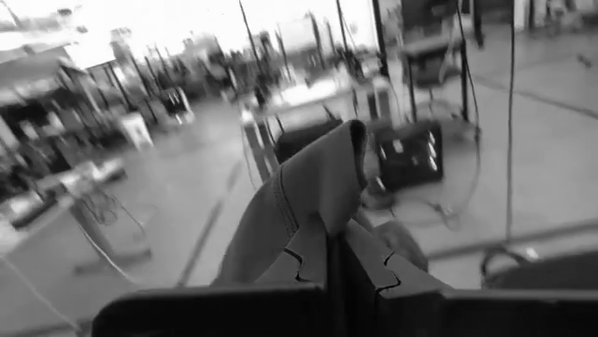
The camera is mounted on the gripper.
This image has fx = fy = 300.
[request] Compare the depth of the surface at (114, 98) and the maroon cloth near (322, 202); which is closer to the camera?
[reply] The maroon cloth near (322, 202) is nearer the lens.
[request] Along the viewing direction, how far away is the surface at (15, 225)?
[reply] Roughly 1.54 meters from the viewpoint.
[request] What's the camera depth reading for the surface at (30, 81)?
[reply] 3.47 meters, roughly.
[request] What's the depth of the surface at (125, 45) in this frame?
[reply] The surface at (125, 45) sits about 4.13 meters away.
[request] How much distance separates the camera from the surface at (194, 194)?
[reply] Its depth is about 3.21 meters.
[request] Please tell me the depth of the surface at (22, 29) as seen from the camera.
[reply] Its depth is about 3.44 meters.
